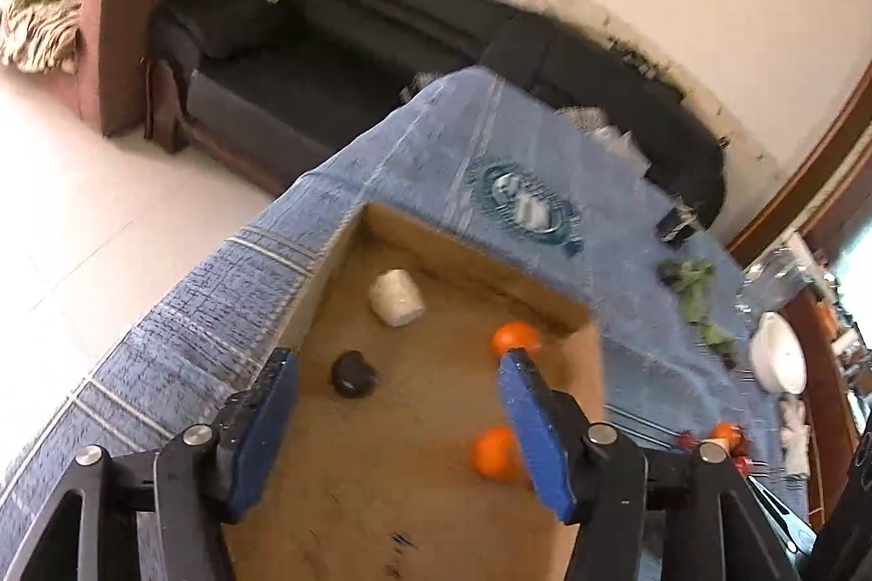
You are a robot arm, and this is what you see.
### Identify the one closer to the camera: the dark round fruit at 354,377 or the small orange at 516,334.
the dark round fruit

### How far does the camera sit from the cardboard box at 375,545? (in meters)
0.164 meters

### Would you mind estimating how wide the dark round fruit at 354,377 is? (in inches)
0.9 inches

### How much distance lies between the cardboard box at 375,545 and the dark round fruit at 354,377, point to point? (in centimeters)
9.4 centimeters

